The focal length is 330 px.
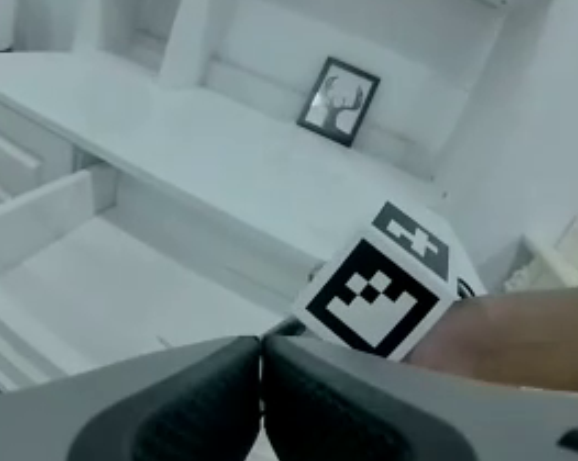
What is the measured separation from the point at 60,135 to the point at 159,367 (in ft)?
1.42

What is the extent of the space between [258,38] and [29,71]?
0.60 m

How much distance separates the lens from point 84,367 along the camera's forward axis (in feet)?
0.64

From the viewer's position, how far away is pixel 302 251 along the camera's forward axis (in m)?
0.38

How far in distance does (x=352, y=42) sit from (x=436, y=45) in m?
0.23

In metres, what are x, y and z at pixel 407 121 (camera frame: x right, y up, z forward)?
(0.333, 0.293, 0.865)

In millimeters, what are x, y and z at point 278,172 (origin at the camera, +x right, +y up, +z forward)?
(-18, 98, 551)

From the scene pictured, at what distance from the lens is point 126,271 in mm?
409

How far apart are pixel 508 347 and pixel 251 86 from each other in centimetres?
88.3

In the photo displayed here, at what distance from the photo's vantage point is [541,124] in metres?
0.80

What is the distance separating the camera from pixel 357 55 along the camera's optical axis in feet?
2.66

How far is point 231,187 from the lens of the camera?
0.43 m

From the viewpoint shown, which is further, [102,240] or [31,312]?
[102,240]

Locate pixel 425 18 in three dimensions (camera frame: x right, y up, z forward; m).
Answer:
(0.372, 0.544, 0.737)

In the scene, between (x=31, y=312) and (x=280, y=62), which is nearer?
(x=31, y=312)

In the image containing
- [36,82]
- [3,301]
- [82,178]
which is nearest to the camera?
[3,301]

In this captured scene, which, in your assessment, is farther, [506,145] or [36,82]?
[506,145]

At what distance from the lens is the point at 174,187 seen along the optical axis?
1.241 feet

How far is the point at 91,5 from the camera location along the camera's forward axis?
2.115ft

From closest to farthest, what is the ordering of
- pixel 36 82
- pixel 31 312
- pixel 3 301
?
pixel 3 301, pixel 31 312, pixel 36 82

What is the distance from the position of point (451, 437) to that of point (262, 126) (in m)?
0.76

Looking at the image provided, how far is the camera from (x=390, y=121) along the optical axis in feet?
2.86

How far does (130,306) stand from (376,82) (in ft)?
2.61
